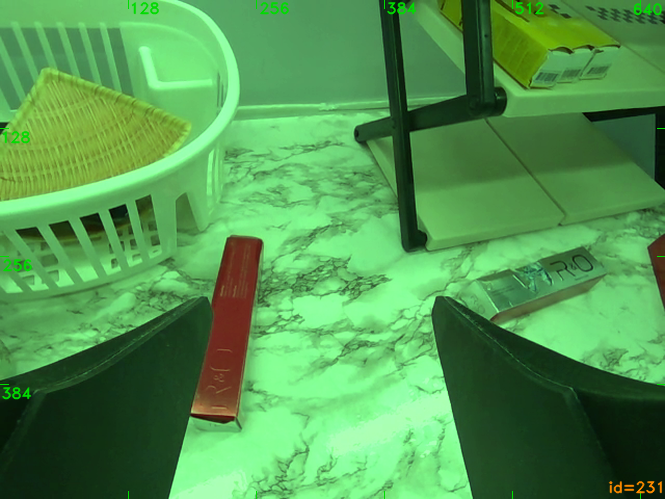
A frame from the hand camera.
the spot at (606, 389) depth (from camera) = 65 mm
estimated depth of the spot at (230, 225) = 507 mm
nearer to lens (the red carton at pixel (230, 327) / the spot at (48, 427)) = the spot at (48, 427)
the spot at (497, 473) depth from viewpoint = 92 mm
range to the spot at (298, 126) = 647 mm
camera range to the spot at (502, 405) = 88 mm
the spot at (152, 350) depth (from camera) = 103 mm
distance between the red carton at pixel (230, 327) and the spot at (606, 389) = 345 mm
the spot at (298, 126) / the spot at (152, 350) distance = 590 mm
